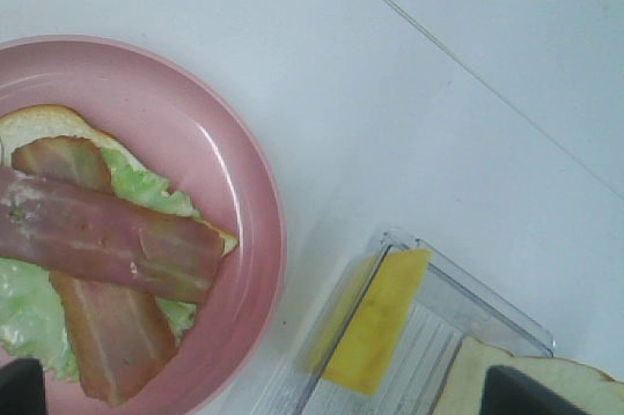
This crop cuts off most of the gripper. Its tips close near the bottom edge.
The up/down offset of the pink plate at (x=133, y=95) from the tool axis, in the tool frame, is 40 millimetres up.
The fingertips would draw level with the bacon strip at (x=51, y=223) after a forward move of 164 millimetres.
Depth-wise, along the approach, the pink plate at (x=133, y=95) lies in front of the fingers by 228 millimetres.
